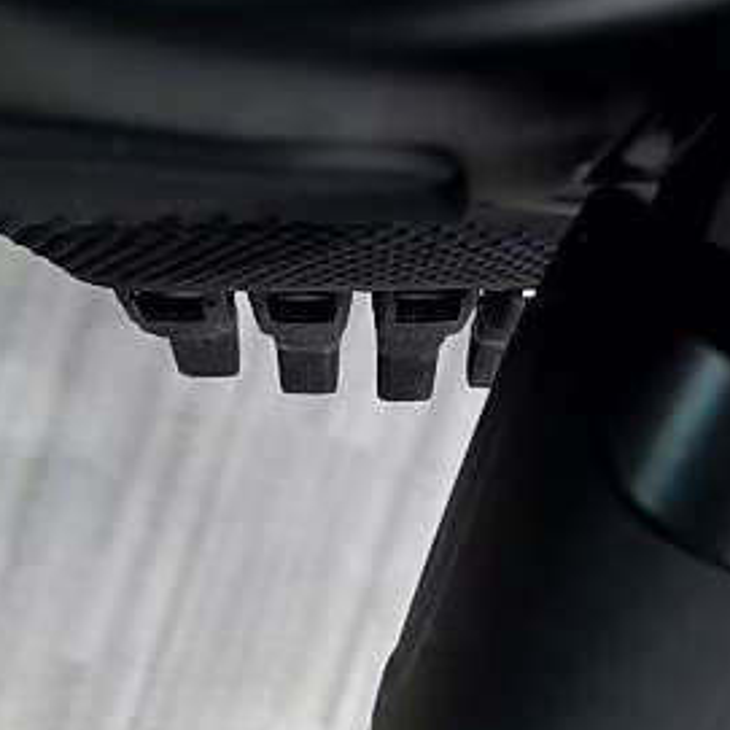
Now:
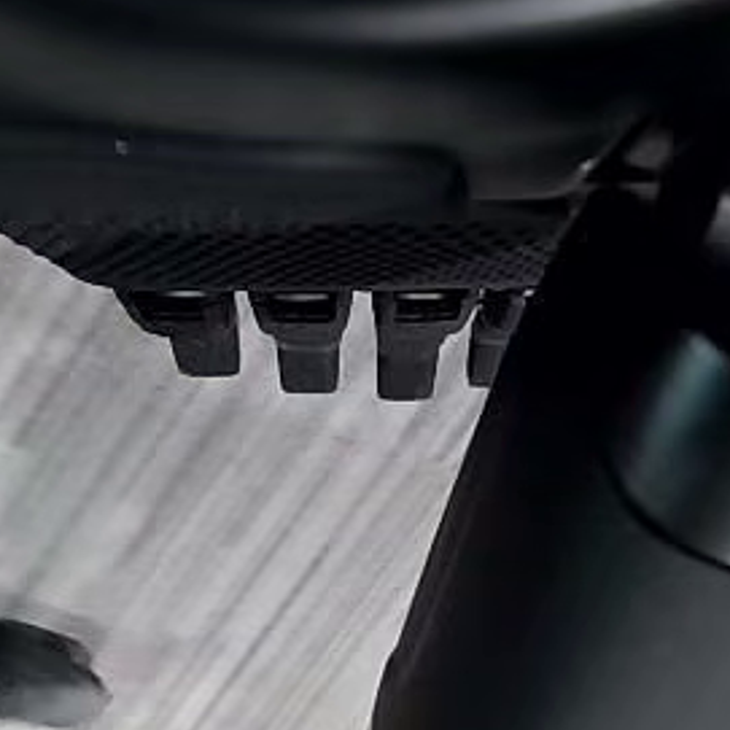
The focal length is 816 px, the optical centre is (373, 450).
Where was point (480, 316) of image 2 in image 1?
on the gripper
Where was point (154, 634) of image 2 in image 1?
[57, 664]
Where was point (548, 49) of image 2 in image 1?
on the gripper
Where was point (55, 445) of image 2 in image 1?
out of view
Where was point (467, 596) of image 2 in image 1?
on the gripper
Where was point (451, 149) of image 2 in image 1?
on the gripper
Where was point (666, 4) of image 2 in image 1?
on the gripper
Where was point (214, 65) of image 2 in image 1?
on the gripper
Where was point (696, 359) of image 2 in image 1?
on the gripper
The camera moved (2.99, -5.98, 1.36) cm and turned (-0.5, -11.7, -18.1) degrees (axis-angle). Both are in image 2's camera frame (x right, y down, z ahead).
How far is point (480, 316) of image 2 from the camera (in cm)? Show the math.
Match in image 1: it moves with the camera, so can't triangulate
Estimated depth ~ 15.9 cm
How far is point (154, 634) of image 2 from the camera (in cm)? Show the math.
Match in image 1: (57, 664)
Lens distortion: small
Corrected for the turn = (57, 664) rotated by (0.5, 11.7, 18.1) degrees = (189, 567)
Disparity in y = 567 - 634 = -67 px
Pixels from centre = 567 - 450 = 117 px
Depth = (focal length * move down - pixels from centre * move ahead) / disparity = (816 * (-5.98) - 117 * 1.36) / (-67) = (-4879.68 - 159.12) / (-67) = -5038.8 / (-67) = 75.2 cm
